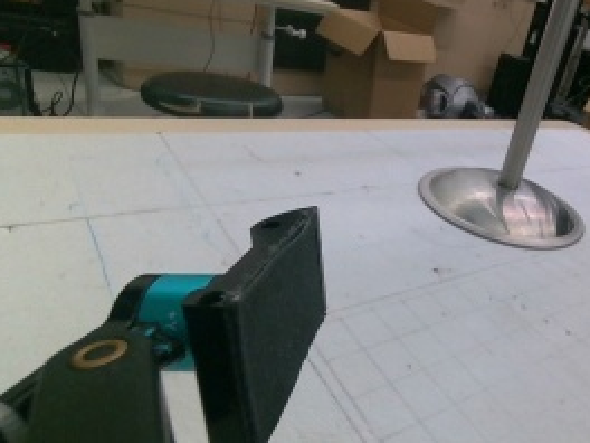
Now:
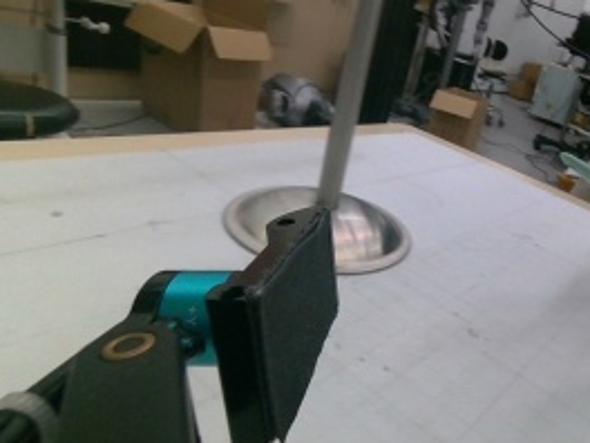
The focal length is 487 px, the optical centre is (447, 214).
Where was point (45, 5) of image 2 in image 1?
[262, 16]
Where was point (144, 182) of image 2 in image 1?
[355, 154]
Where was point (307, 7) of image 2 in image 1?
[470, 12]
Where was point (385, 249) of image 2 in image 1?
[560, 231]
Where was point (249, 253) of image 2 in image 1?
[440, 219]
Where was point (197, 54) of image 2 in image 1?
[372, 56]
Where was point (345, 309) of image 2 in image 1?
[527, 278]
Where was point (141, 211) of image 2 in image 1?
[356, 177]
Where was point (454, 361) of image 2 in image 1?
out of view
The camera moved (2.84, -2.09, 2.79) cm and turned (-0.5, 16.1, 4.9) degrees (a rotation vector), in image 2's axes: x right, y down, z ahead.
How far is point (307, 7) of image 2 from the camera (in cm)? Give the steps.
In image 1: (470, 12)
Lens distortion: small
Corrected for the turn = (470, 12) rotated by (0.5, -16.1, -4.9) degrees = (313, 5)
Shift in x = 313 - 307 = 6 px, too small to triangulate
Estimated depth ~ 291.4 cm
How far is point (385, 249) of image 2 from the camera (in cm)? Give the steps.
In image 1: (560, 231)
Lens distortion: small
Corrected for the turn = (560, 231) rotated by (0.5, -16.1, -4.9) degrees = (422, 223)
Shift in x = 422 - 385 = 37 px
Pixels from centre = 422 - 447 = -25 px
Depth = (focal length * move right - pixels from centre * move ahead) / shift = (487 * 2.84 - (-25) * 2.79) / 37 = (1383.08 - (-69.75)) / 37 = 1452.83 / 37 = 39.3 cm
